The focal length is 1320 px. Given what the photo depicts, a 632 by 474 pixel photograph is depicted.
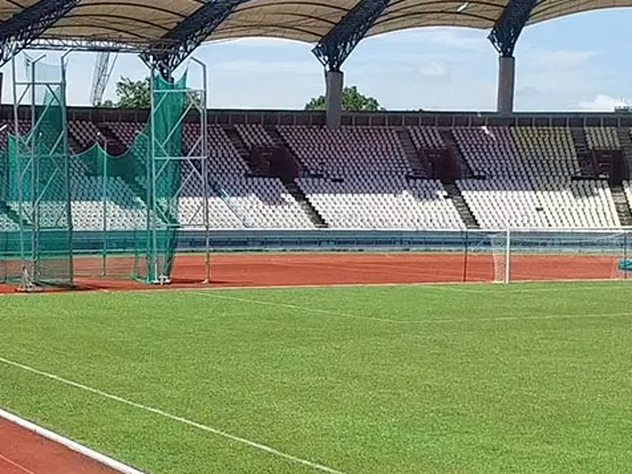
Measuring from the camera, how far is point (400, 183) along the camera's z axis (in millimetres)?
67142

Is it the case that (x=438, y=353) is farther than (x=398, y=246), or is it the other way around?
(x=398, y=246)

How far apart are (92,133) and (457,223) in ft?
59.4

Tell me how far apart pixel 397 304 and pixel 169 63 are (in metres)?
36.2

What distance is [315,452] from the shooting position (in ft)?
44.2

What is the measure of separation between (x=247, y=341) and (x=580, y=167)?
160ft

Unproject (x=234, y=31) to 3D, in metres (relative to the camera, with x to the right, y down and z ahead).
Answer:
(-4.00, -9.89, 63.46)

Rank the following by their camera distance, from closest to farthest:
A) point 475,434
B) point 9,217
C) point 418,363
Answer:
1. point 475,434
2. point 418,363
3. point 9,217

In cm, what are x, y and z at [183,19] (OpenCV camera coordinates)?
(-614, -1005, 6059)

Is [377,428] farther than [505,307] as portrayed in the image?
No

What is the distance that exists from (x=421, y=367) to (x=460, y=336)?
4329 mm

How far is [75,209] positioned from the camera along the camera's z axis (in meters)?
43.0

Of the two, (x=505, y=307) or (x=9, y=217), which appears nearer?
(x=505, y=307)

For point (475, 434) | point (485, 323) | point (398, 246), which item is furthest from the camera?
point (398, 246)

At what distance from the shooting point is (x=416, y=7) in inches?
2480

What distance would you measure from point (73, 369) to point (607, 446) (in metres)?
8.54

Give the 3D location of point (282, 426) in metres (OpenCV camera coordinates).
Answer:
(-0.42, 2.08, 14.84)

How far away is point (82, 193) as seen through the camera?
41763 millimetres

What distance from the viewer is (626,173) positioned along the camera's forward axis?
224ft

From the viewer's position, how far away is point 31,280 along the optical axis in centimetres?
3590

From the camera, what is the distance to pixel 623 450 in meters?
13.5

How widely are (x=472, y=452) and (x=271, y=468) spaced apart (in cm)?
199

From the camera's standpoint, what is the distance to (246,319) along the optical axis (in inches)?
1072
